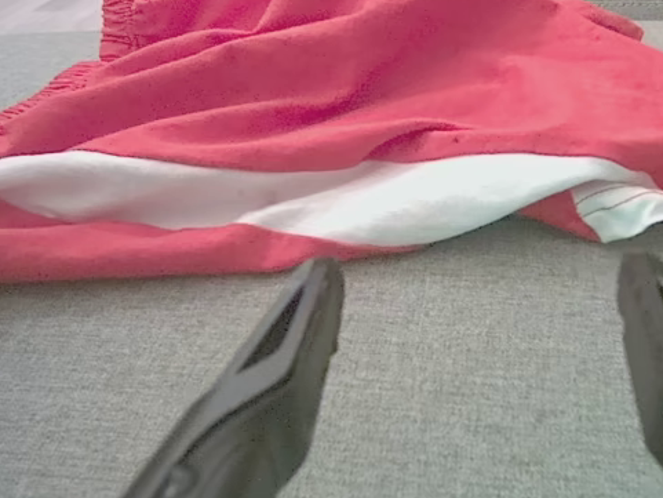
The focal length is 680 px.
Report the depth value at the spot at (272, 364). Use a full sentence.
The estimated depth of the spot at (272, 364) from the camera is 0.088 m.

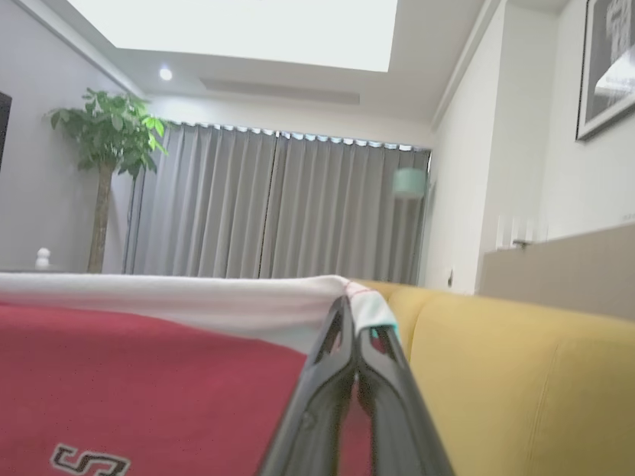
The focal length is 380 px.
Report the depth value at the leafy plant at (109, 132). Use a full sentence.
The estimated depth of the leafy plant at (109, 132) from the camera is 3.138 m.

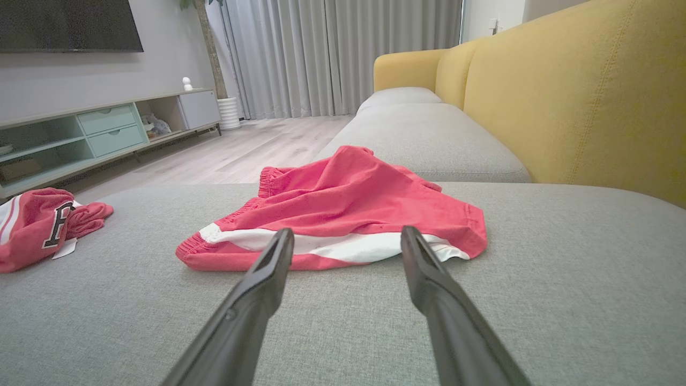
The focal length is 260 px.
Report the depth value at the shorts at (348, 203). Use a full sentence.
The estimated depth of the shorts at (348, 203) from the camera is 0.296 m.

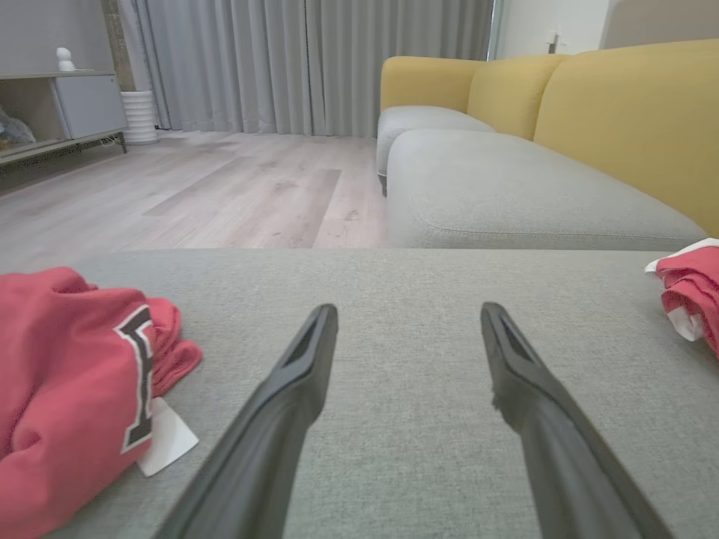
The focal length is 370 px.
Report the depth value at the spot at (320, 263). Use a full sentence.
The estimated depth of the spot at (320, 263) from the camera is 0.363 m.

